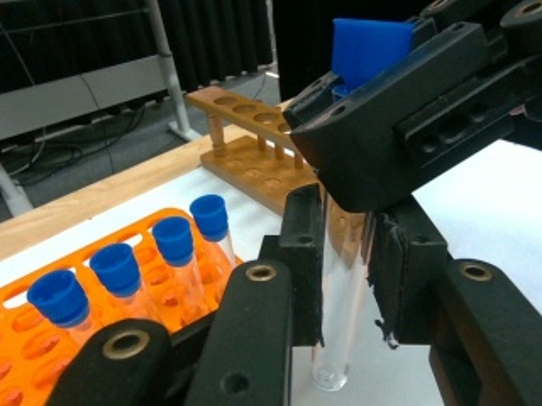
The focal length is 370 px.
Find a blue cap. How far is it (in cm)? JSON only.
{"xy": [56, 293], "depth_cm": 14.0}
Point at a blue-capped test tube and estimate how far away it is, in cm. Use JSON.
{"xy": [112, 263], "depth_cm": 14.6}
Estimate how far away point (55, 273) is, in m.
0.14
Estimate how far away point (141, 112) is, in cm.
206.8
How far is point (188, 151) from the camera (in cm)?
49.3
